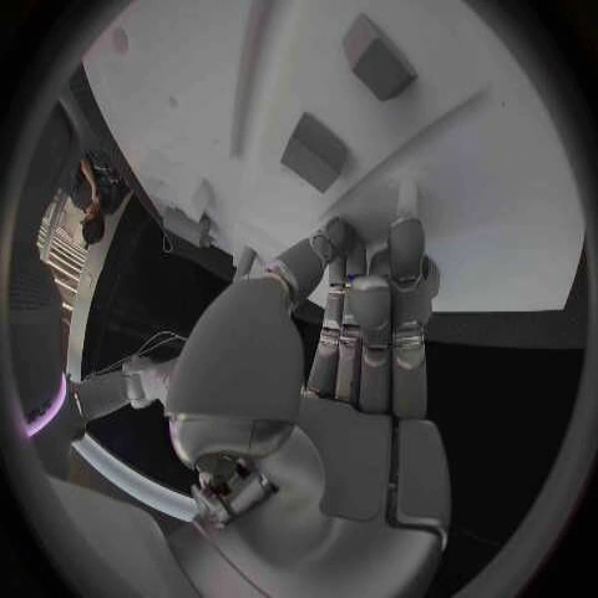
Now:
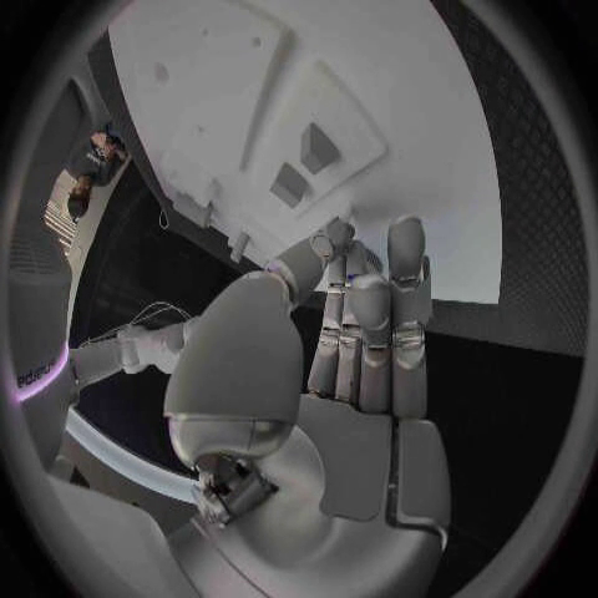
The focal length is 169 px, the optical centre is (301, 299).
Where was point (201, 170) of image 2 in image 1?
[186, 169]
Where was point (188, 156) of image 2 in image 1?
[169, 154]
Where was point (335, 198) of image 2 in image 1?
[384, 173]
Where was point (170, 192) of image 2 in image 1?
[160, 209]
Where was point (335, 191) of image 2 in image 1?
[386, 160]
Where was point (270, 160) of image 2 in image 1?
[279, 118]
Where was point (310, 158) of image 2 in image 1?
[370, 64]
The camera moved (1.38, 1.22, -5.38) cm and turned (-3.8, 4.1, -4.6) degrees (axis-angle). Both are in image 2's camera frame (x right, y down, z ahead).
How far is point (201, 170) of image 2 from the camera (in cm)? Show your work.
Match in image 1: (186, 169)
Lens distortion: too large to triangulate
Depth by eye ≈ 15.3 cm
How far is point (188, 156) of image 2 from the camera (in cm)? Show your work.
Match in image 1: (169, 154)
Lens distortion: too large to triangulate
Depth by eye ≈ 13.7 cm
